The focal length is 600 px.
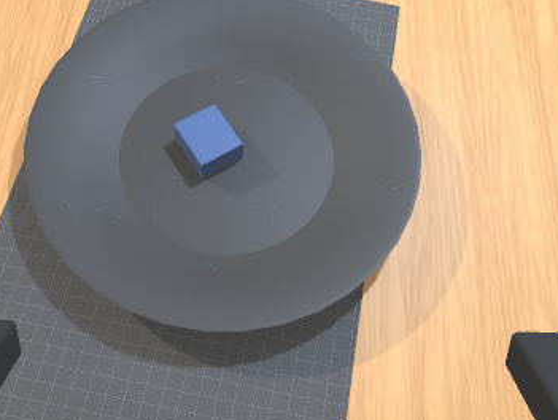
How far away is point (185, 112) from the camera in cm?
37.8

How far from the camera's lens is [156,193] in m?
0.35

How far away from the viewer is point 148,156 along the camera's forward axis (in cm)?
36.3

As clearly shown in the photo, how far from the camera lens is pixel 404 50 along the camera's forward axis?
0.42 m

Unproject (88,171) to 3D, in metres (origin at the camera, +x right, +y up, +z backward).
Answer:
(-0.112, 0.023, -0.349)

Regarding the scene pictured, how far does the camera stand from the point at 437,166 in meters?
0.38

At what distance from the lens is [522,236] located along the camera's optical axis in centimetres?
36.5

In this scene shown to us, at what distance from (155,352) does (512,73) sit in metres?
0.30

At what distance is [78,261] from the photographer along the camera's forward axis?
0.31 metres

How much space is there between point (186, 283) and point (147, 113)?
0.386 feet

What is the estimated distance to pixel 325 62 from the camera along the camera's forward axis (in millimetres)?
390

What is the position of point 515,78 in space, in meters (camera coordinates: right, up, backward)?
(0.163, 0.090, -0.415)
